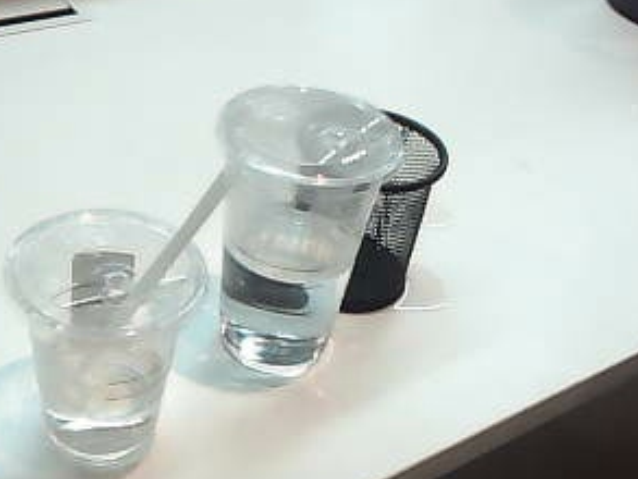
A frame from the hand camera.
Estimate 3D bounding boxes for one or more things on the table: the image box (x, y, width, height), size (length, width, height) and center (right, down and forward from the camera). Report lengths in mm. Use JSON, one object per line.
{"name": "clear plastic cup", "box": [4, 209, 203, 259], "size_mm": [89, 61, 119], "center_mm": [-107, 57, 479]}

